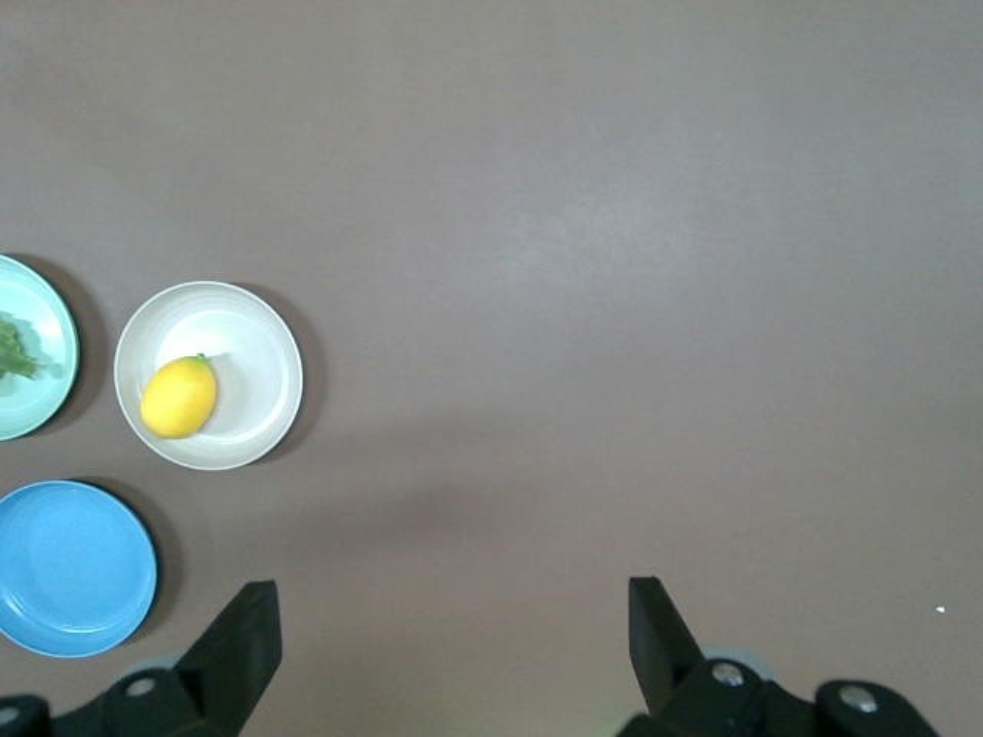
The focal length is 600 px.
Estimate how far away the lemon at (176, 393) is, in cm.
57.6
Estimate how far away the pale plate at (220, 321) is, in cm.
63.2
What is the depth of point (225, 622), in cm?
12.6
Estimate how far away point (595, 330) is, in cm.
62.6
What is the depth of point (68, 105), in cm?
61.7
